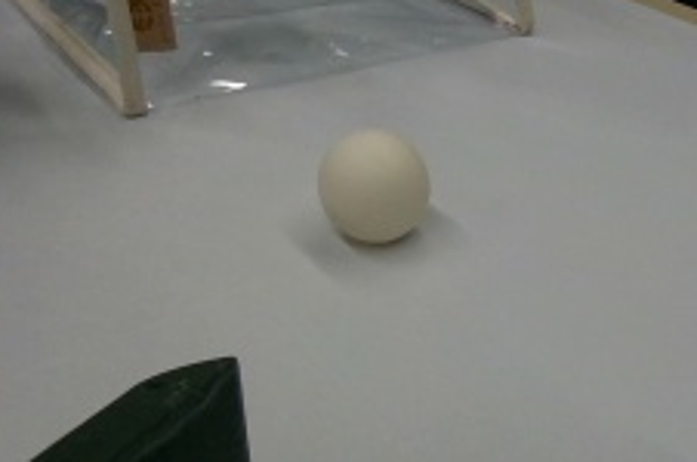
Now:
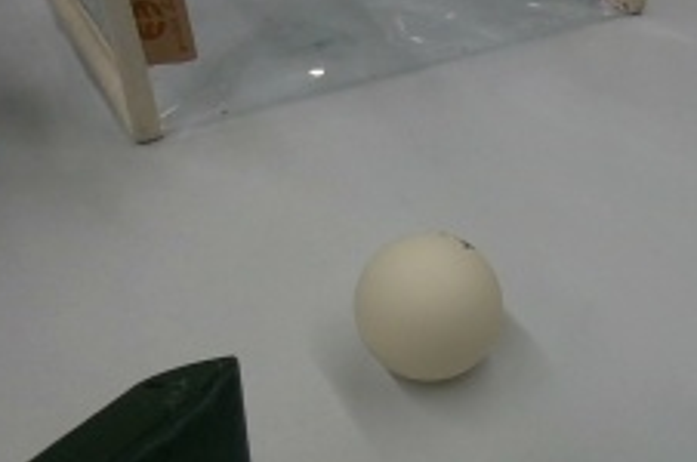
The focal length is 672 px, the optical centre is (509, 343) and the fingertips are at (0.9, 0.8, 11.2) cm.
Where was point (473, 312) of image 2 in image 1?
[408, 184]
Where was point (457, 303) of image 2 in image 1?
[396, 176]
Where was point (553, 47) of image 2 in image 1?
[461, 55]
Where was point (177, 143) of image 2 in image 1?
[160, 118]
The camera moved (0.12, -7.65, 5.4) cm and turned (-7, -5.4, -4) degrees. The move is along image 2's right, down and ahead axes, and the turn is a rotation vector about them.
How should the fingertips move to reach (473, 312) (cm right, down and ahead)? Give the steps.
Same point in image 1: (408, 184)
Lens distortion: small
Corrected for the turn = (408, 184) rotated by (7, 5.4, 4) degrees = (484, 91)
Disparity in y = 91 − 312 = -221 px
Pixels from centre = 91 − 343 = -252 px
Depth = (focal length × move down − pixels from centre × move ahead) ÷ disparity = (672 × (-7.65) − (-252) × 5.4) ÷ (-221) = (-5140.8 − (-1360.8)) ÷ (-221) = -3780 ÷ (-221) = 17.1 cm
Right of the camera = (x − centre x) × depth ÷ focal length = (473 − 509) × 17.1 ÷ 672 = -0.9 cm
Down from the camera = (y − centre y) × depth ÷ focal length = (312 − 343) × 17.1 ÷ 672 = -0.8 cm
From the fingertips = (right, down, depth) − fingertips = (-0.9, -0.8, 17.1) − (0.9, 0.8, 11.2) = (-1.8, -1.6, 5.9) cm
Would the fingertips close on that exact spot? no
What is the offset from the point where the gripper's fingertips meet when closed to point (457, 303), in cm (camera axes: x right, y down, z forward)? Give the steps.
Same point in image 1: (396, 176)
Lens distortion: small
Corrected for the turn = (396, 176) rotated by (7, 5.4, 4) degrees = (472, 82)
Disparity in y = 82 − 303 = -221 px
Pixels from centre = 82 − 343 = -261 px
Depth = (focal length × move down − pixels from centre × move ahead) ÷ disparity = (672 × (-7.65) − (-261) × 5.4) ÷ (-221) = (-5140.8 − (-1409.4)) ÷ (-221) = -3731.4 ÷ (-221) = 16.9 cm
Right of the camera = (x − centre x) × depth ÷ focal length = (457 − 509) × 16.9 ÷ 672 = -1.3 cm
Down from the camera = (y − centre y) × depth ÷ focal length = (303 − 343) × 16.9 ÷ 672 = -1.0 cm
From the fingertips = (right, down, depth) − fingertips = (-1.3, -1.0, 16.9) − (0.9, 0.8, 11.2) = (-2.2, -1.8, 5.7) cm
Would the fingertips close on that exact spot? no
